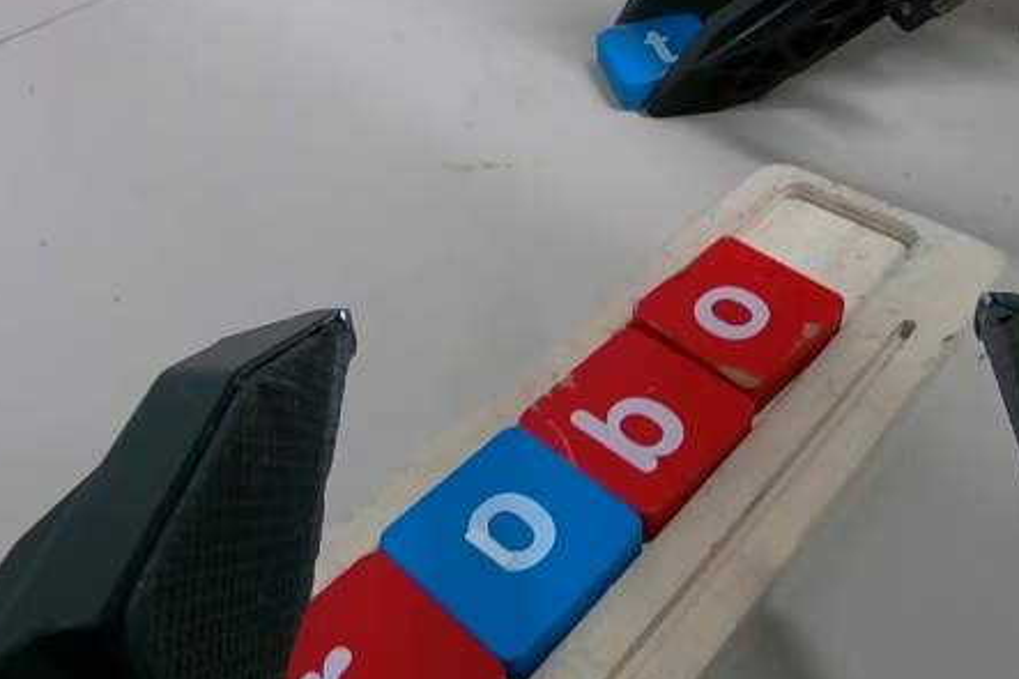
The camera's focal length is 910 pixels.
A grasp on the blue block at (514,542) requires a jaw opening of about 30 millimeters.
